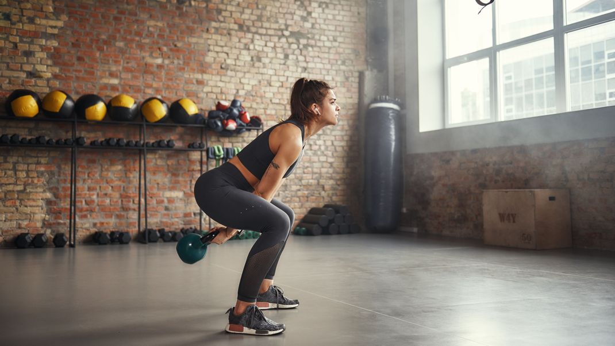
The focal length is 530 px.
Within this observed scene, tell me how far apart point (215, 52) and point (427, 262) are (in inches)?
189

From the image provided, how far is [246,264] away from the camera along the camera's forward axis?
254 cm

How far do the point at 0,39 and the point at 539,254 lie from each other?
6928 millimetres

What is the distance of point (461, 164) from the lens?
25.1ft

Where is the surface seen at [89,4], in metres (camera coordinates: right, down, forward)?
(-3.00, -2.31, 7.35)

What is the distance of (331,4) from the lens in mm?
9008

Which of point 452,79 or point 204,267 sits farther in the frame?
point 452,79

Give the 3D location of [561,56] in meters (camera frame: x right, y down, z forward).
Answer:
(3.03, -1.40, 6.38)

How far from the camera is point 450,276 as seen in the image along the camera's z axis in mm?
4199

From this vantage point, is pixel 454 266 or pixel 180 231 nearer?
pixel 454 266

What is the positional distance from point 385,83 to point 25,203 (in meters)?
5.84

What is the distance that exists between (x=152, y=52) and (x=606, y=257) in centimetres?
626

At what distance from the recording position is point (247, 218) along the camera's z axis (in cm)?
255

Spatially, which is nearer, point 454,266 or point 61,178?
point 454,266

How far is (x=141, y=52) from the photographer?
761cm

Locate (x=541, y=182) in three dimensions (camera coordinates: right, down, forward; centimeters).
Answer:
(283, 11, 648)

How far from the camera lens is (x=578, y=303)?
3.14 meters

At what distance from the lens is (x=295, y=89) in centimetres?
276

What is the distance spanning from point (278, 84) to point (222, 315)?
236 inches

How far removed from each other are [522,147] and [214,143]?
427cm

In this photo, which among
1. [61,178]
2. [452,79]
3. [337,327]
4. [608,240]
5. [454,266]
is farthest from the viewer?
[452,79]

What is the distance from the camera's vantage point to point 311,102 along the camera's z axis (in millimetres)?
2703

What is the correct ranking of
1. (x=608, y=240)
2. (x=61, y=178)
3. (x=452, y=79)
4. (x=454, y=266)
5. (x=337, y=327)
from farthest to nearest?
(x=452, y=79)
(x=61, y=178)
(x=608, y=240)
(x=454, y=266)
(x=337, y=327)
